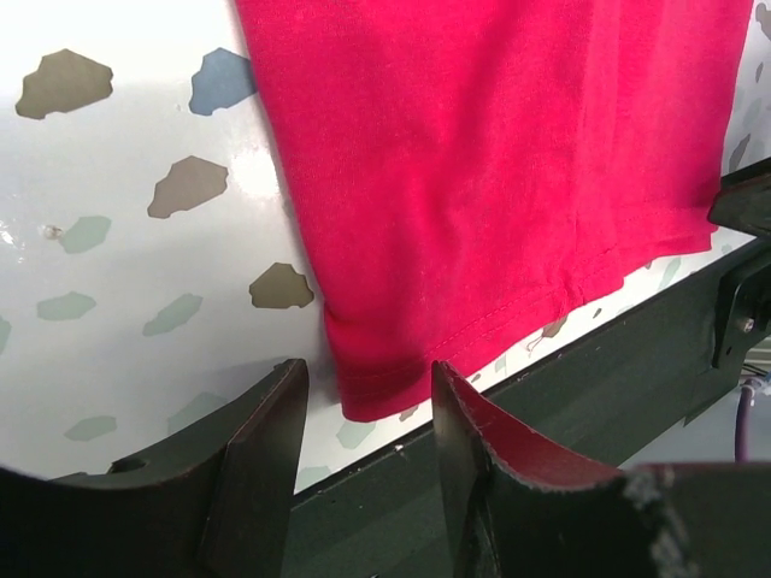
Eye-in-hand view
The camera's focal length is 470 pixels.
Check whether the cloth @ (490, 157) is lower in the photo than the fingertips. Nope.
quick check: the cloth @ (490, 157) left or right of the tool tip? right
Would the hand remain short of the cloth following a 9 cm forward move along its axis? Nope.
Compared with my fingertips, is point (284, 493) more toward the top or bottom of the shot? Bottom.
